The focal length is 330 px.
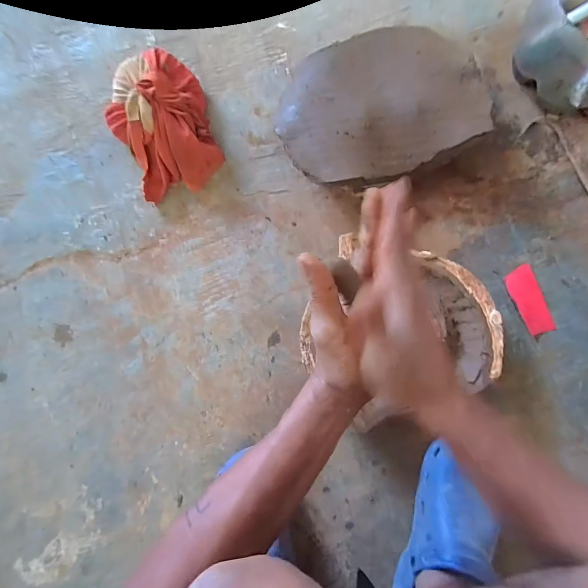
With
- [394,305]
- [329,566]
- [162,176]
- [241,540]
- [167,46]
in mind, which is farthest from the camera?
[167,46]

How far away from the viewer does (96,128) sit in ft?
2.00

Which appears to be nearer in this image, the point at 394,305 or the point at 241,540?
the point at 394,305

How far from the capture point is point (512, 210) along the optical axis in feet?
1.86

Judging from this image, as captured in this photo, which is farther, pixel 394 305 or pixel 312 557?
pixel 312 557

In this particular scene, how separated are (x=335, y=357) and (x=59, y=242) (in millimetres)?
567

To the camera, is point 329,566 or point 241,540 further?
point 329,566

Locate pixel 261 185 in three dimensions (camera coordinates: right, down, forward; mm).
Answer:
(-58, -194, 585)

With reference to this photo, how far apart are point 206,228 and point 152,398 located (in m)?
0.30

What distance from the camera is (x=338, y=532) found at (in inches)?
19.38

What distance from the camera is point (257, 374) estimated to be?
53.5 centimetres

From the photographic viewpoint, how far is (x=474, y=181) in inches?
22.70

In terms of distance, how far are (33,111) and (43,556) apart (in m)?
0.76

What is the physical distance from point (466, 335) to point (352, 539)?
0.35 metres

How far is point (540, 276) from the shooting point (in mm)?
541

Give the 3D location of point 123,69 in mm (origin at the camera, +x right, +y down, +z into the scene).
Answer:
(-286, -376, 548)

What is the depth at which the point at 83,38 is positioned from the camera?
64.1cm

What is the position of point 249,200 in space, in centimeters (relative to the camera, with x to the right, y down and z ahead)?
(-8.0, -16.7, 58.4)

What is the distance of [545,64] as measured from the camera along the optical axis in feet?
1.71

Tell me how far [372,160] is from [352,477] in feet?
1.62

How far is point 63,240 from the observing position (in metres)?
0.58

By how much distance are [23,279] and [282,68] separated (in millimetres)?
607

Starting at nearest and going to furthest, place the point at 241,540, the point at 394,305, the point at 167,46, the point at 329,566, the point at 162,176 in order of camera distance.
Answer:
the point at 394,305, the point at 241,540, the point at 329,566, the point at 162,176, the point at 167,46
